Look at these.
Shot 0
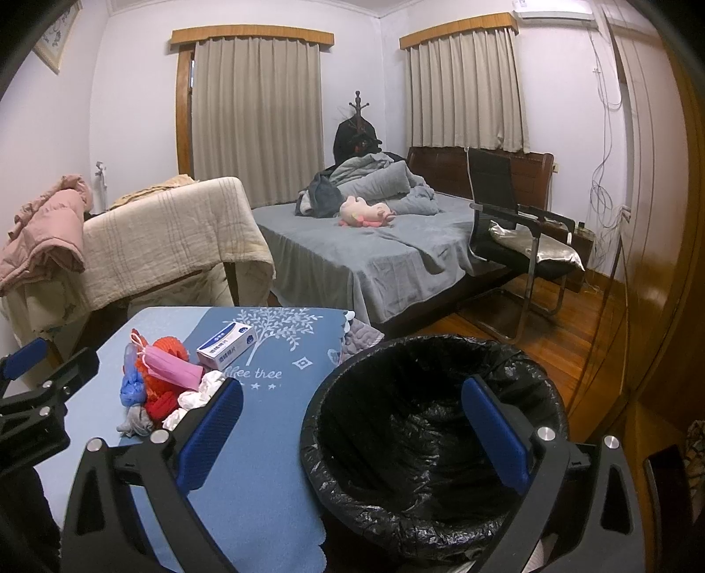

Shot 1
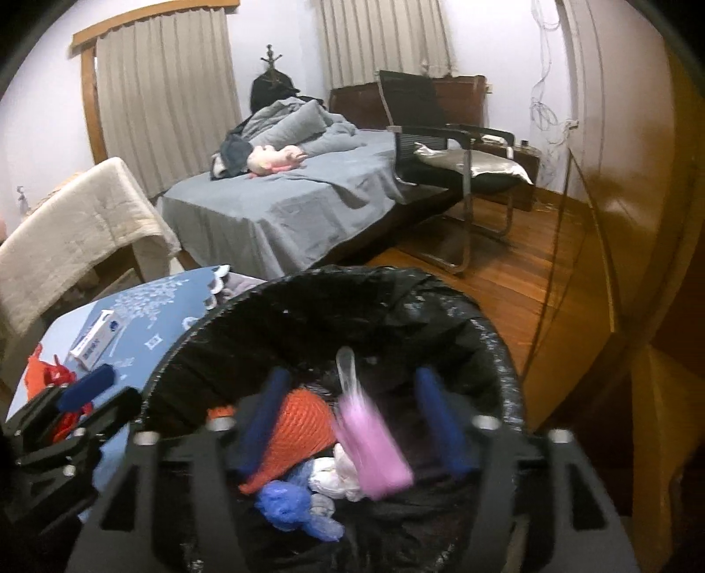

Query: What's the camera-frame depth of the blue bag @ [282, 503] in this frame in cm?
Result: Approximately 20.7cm.
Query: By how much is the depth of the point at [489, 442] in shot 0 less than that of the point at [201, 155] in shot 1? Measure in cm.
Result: 207.1cm.
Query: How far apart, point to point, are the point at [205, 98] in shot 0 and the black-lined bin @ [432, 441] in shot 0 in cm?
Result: Approximately 306.2cm.
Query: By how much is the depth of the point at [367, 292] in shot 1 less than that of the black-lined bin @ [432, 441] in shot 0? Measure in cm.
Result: 11.5cm.
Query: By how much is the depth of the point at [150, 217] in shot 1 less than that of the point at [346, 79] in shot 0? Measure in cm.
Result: 196.8cm.
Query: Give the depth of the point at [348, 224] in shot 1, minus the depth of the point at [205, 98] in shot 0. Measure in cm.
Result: -72.4cm.
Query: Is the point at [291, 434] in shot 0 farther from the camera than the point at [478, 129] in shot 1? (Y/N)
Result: N.
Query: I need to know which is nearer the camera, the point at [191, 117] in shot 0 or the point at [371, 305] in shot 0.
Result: The point at [371, 305] in shot 0.
